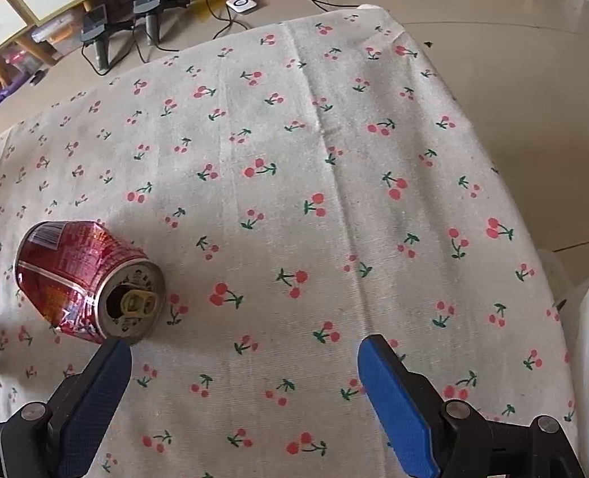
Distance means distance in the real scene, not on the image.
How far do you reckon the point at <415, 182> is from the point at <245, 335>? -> 12.5 cm
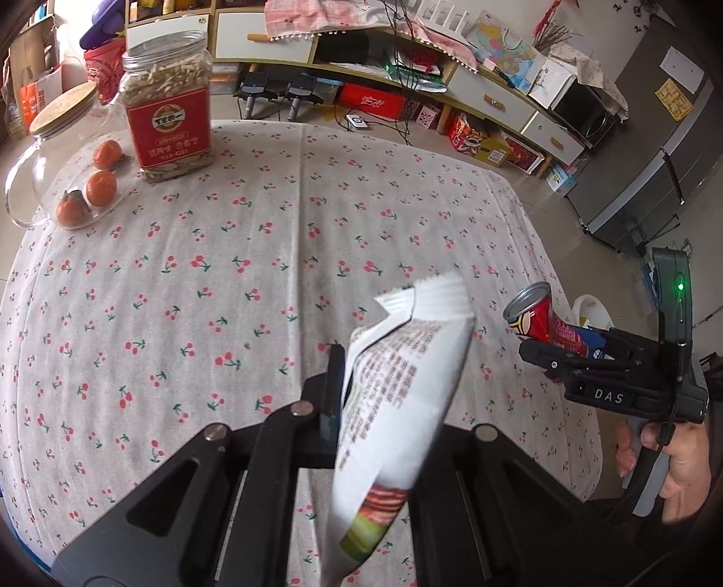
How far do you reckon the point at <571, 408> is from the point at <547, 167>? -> 175.6 cm
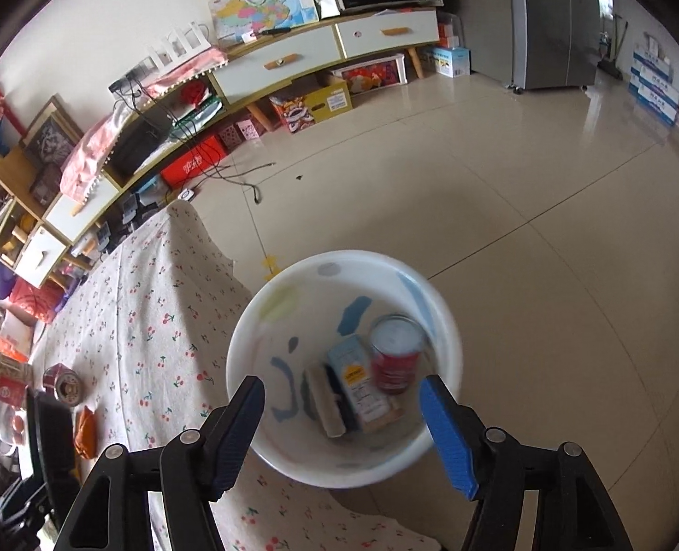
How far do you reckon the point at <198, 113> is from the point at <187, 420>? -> 102.7 cm
